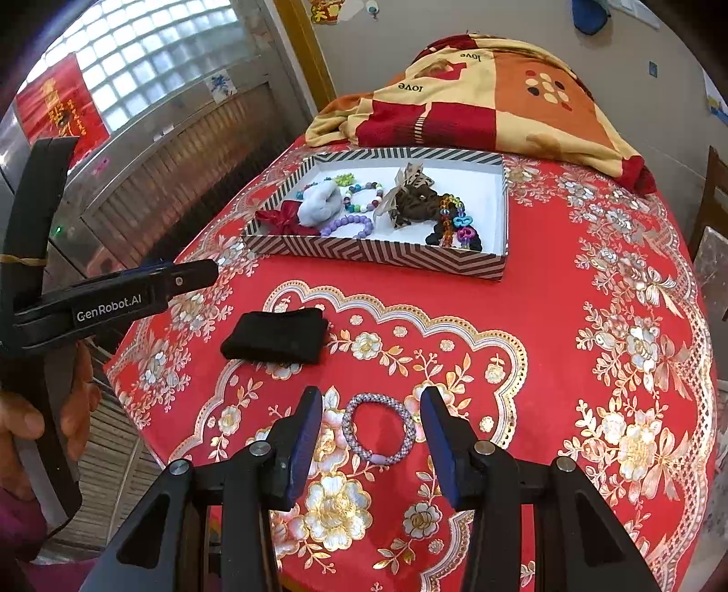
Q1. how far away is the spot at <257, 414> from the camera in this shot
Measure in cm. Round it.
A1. 24 cm

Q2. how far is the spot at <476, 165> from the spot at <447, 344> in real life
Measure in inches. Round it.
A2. 12 in

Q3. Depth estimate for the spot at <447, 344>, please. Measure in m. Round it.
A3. 0.23 m

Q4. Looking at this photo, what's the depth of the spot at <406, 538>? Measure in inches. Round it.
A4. 6 in

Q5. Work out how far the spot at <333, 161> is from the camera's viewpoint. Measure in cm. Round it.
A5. 44 cm

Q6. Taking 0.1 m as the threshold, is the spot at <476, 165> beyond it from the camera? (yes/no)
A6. yes

